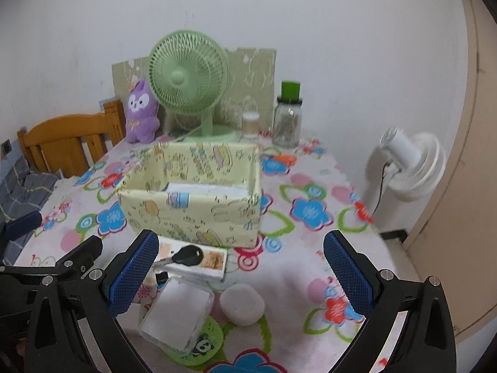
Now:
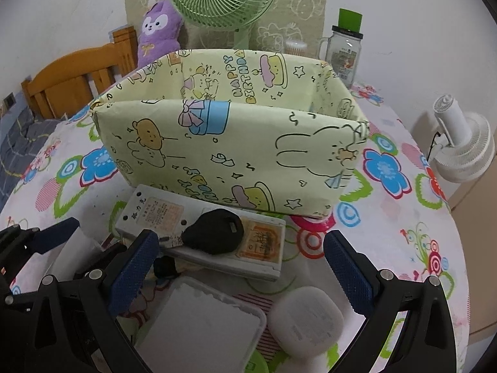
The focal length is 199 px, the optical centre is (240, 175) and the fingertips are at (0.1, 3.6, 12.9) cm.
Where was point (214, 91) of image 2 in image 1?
[186, 171]
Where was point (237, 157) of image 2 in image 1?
[195, 218]
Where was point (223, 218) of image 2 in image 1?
[192, 249]
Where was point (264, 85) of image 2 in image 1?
[218, 166]
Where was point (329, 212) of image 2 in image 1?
[255, 244]
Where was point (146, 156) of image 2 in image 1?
[150, 218]
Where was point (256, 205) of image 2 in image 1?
[211, 242]
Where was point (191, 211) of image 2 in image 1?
[176, 246]
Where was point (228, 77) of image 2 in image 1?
[194, 162]
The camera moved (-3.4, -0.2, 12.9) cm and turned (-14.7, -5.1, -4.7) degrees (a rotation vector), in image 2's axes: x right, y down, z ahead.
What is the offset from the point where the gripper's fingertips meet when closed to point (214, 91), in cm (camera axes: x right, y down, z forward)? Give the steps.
In image 1: (186, 171)
Lens distortion: too large to triangulate
Depth by eye ≈ 24.1 cm
Right of the camera ≈ -3.3 cm
Down from the camera ≈ -10.8 cm
Offset = (right, down, depth) − fingertips = (-3.3, -10.8, 24.1) − (0.1, 3.6, 12.9) = (-3.4, -14.4, 11.2) cm
If I closed now, would that point be between the fingertips? no
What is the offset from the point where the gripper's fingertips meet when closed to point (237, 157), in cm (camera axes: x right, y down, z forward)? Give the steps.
In image 1: (195, 218)
Lens distortion: too large to triangulate
Depth by eye ≈ 12.2 cm
Right of the camera = (x − centre x) × depth ÷ focal length = (237 − 240) × 12.2 ÷ 199 = -0.2 cm
Down from the camera = (y − centre y) × depth ÷ focal length = (157 − 175) × 12.2 ÷ 199 = -1.1 cm
Offset = (right, down, depth) − fingertips = (-0.2, -1.1, 12.2) − (0.1, 3.6, 12.9) = (-0.3, -4.7, -0.7) cm
If I closed now, would that point be between the fingertips? no
